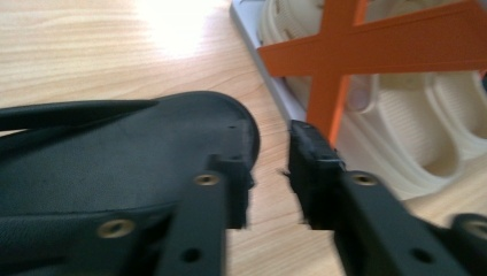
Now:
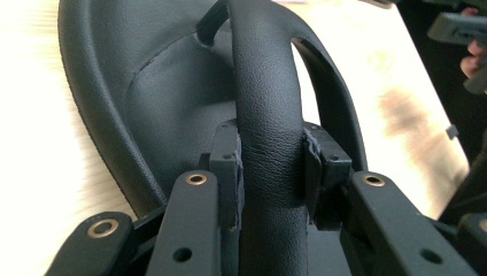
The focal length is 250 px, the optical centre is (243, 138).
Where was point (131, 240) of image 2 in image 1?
on the gripper
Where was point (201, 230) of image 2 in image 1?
on the gripper
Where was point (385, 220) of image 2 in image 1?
on the gripper
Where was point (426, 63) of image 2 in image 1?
out of view
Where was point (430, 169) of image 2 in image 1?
out of view
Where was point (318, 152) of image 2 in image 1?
on the gripper
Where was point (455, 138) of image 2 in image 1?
out of view
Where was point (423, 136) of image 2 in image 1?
out of view
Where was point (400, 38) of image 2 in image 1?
out of view
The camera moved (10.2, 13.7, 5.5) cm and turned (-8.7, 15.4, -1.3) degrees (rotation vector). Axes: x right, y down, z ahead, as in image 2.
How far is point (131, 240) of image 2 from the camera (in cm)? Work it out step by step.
In image 1: it moves with the camera, so can't triangulate
Estimated depth ≈ 5.7 cm
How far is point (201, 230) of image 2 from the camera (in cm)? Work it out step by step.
In image 1: it moves with the camera, so can't triangulate
Estimated depth ≈ 5.3 cm
